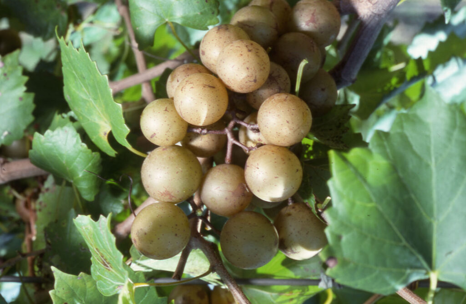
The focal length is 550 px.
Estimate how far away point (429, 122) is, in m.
0.193
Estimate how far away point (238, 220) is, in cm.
22.5
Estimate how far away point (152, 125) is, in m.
0.227
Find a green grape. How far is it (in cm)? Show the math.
Location: (171, 174)
Edge pixels: (140, 175), (201, 172)
Span in the image = √((201 − 140)² + (175 − 172)²) = 61 px
Real span ≈ 2.5 cm
Depth = focal length × real span / span in the image = 550 × 2.5 / 61 = 22.5 cm
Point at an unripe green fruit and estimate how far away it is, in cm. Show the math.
Location: (160, 230)
Edge pixels: (133, 243), (187, 219)
Span in the image = √((187 − 133)² + (243 − 219)²) = 59 px
Real span ≈ 2.4 cm
Depth = focal length × real span / span in the image = 550 × 2.4 / 59 = 22.4 cm
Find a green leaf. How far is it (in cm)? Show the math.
Location: (92, 99)
Edge pixels: (61, 38), (115, 152)
Span in the image = √((115 − 61)² + (152 − 38)²) = 126 px
Real span ≈ 5.9 cm
Depth = focal length × real span / span in the image = 550 × 5.9 / 126 = 25.8 cm
